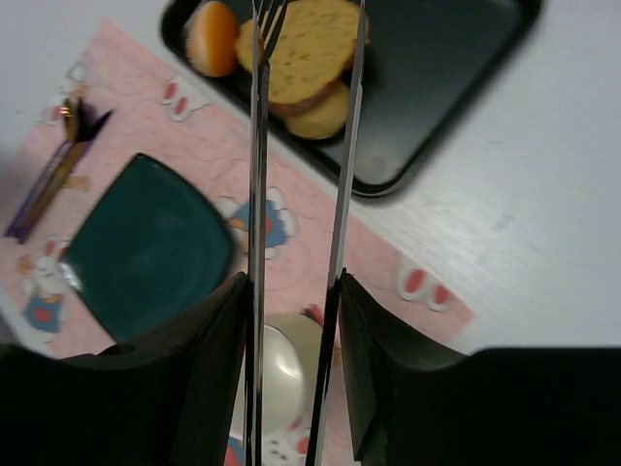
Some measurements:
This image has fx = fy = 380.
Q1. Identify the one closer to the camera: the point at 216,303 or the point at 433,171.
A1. the point at 216,303

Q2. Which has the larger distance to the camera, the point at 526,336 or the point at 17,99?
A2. the point at 17,99

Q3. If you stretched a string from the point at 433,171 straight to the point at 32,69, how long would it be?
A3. about 554 mm

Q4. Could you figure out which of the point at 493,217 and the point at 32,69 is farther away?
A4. the point at 32,69

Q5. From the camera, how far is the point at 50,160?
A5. about 491 mm

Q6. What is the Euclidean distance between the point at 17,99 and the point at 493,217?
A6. about 626 mm

